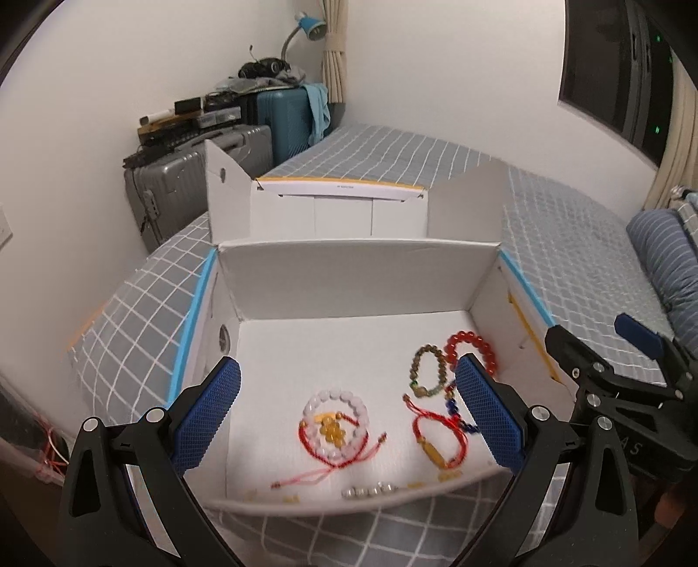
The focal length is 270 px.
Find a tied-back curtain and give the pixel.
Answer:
[333, 47]

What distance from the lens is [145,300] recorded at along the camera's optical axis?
1.034ft

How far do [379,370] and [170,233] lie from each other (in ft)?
2.044

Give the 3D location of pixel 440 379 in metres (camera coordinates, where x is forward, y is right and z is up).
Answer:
(0.285, 0.109, -0.108)

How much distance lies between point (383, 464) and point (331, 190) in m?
0.430

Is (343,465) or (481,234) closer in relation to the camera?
(343,465)

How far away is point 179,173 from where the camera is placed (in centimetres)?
49.6

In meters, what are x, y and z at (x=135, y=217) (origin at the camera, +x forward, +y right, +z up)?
(0.614, -0.649, 0.212)

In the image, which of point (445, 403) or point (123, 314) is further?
point (123, 314)

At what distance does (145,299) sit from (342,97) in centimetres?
107.0

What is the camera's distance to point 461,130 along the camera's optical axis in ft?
3.131

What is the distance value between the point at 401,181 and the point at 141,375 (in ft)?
2.542

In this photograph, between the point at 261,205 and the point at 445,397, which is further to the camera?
the point at 261,205

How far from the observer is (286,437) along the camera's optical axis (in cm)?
22.8

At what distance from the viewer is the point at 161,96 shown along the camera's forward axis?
507mm

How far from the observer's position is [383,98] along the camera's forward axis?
0.988 metres

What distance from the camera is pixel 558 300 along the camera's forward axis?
41.0cm

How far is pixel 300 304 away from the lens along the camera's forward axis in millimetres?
318
